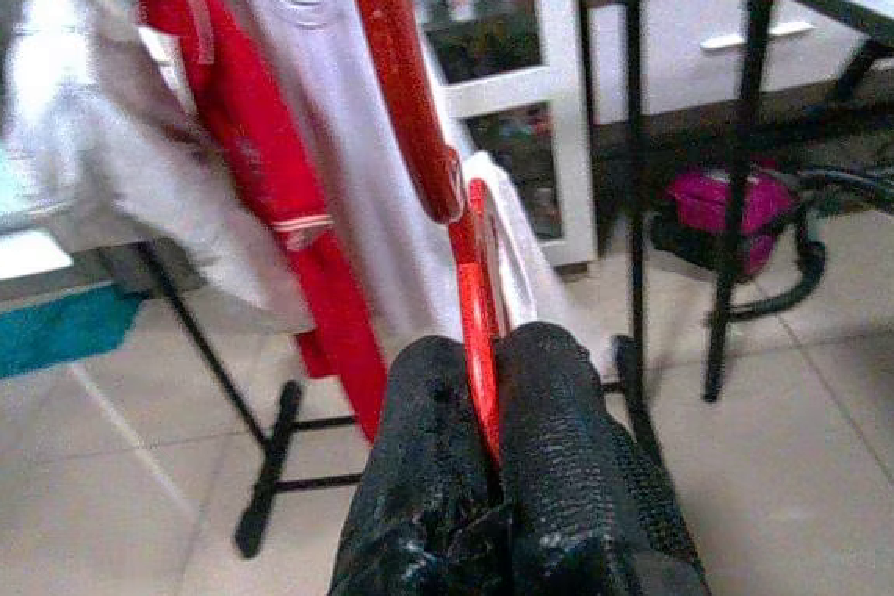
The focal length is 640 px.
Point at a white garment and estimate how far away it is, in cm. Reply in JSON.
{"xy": [110, 155], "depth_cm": 62.5}
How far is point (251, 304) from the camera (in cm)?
76.3
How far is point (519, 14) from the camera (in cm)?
108.1
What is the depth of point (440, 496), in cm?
6.2
